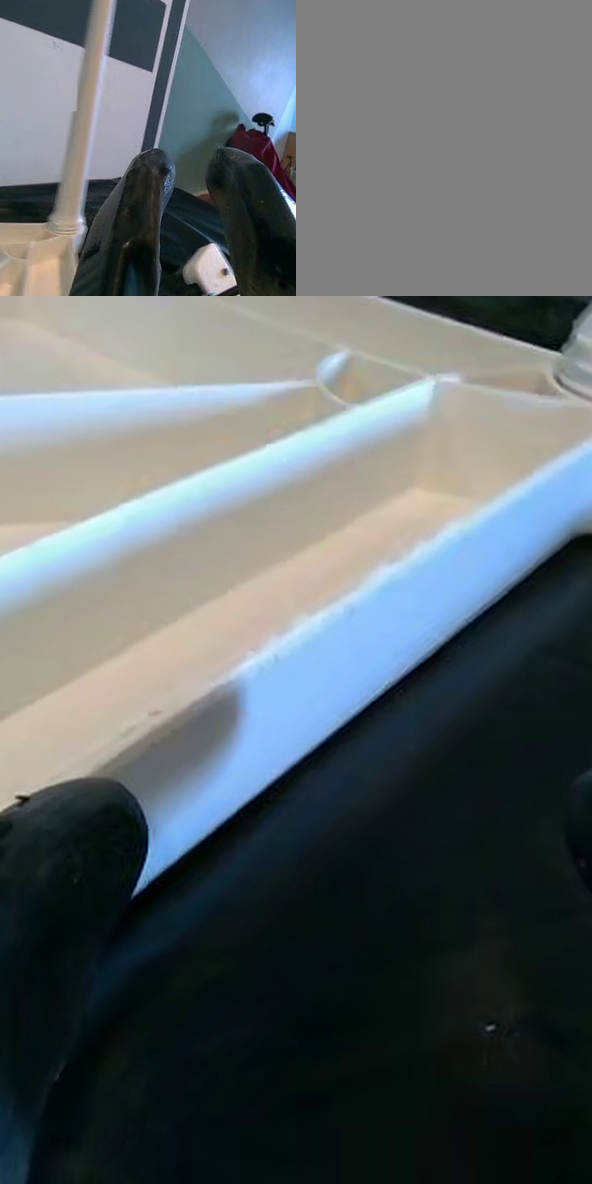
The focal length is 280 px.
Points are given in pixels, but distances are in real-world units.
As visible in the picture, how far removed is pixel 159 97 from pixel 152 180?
0.849 meters

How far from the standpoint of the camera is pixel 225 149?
0.092 m

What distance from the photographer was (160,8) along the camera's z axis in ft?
2.703

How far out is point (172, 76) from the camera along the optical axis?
0.915 m

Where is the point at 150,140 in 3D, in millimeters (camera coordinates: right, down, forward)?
(11, -23, 924)

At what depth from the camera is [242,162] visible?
0.077 metres

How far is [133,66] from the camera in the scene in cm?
78.9

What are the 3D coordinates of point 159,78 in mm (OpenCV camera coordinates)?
(37, -221, 881)

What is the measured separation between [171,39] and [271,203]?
0.896 m

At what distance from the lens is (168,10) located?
33.13 inches

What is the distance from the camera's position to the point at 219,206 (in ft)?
0.283

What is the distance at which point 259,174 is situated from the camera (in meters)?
0.071

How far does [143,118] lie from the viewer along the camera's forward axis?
87.4 centimetres

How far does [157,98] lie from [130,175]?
0.837 metres

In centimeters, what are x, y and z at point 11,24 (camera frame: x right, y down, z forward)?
(-24.7, -22.4, 51.1)

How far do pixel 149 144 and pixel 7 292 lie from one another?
0.665 meters
